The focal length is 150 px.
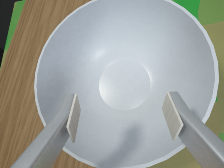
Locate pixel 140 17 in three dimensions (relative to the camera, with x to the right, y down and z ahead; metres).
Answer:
(0.038, -0.086, 0.188)

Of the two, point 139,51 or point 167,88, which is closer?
point 167,88

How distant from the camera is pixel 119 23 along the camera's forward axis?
20.2cm

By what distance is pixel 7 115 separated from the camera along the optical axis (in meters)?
0.253

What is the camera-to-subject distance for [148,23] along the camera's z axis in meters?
0.188

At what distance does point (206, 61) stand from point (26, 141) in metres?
0.271

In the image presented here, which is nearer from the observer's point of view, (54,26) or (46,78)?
(46,78)

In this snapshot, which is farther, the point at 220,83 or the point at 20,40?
the point at 20,40

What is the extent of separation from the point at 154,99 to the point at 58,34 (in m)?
0.151

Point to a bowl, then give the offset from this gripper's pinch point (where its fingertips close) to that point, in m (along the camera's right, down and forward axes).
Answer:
(126, 78), offset (0.014, -0.023, 0.097)

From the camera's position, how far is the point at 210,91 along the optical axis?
12.7 centimetres

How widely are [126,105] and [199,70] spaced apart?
10.0cm

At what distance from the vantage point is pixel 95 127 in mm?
187

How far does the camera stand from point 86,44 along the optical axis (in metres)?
0.213

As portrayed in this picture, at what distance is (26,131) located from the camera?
23.7cm

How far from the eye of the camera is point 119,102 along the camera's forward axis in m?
0.209

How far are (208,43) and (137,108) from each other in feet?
0.365

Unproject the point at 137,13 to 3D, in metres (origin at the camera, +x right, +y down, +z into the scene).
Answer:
(0.033, -0.089, 0.186)
